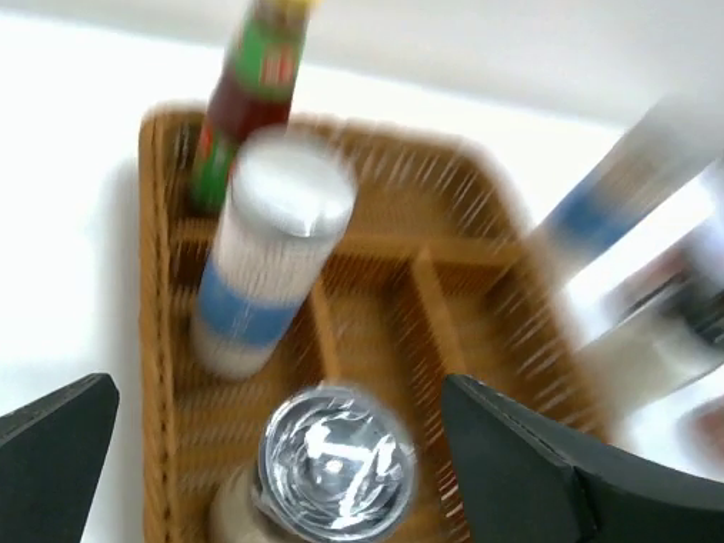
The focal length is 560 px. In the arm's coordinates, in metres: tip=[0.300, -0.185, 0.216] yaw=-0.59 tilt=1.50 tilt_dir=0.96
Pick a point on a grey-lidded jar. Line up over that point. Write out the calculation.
Grey-lidded jar: at (336, 467)
Where the gripper would land: (187, 528)
Gap right in the image ≈ 0.043 m
Gap up in the image ≈ 0.005 m
Image right, in the arm's axes = (cos(yaw), sin(yaw)) = (cos(-0.59), sin(-0.59)) = (0.831, -0.556)
Image up, in the arm's axes = (-sin(yaw), cos(yaw)) = (0.556, 0.831)
Move = gap right × image right + gap up × image up = 0.043 × (0.831, -0.556) + 0.005 × (0.556, 0.831) = (0.039, -0.020) m
Goal = tip + move = (0.300, -0.185) + (0.039, -0.020) = (0.339, -0.205) m
Distance to move = √(0.039² + (-0.020)²) = 0.044 m
Lined up before the move (within 0.02 m)? 0.044 ≥ 0.02, so no
